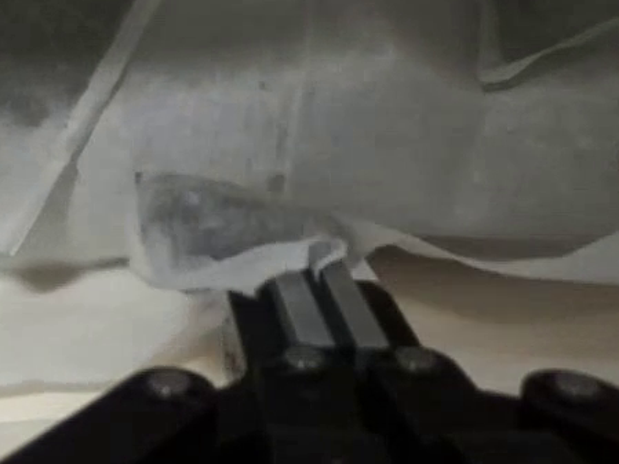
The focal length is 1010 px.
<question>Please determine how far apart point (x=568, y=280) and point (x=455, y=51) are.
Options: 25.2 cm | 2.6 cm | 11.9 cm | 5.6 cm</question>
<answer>5.6 cm</answer>
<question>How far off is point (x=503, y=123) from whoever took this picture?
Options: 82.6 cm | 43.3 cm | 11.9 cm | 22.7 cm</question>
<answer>22.7 cm</answer>
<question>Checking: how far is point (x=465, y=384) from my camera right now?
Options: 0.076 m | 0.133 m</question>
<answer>0.133 m</answer>
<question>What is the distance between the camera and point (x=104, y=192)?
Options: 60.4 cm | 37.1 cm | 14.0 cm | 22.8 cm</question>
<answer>22.8 cm</answer>
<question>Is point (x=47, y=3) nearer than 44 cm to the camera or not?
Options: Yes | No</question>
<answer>Yes</answer>
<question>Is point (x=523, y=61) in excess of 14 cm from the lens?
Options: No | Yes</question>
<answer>Yes</answer>
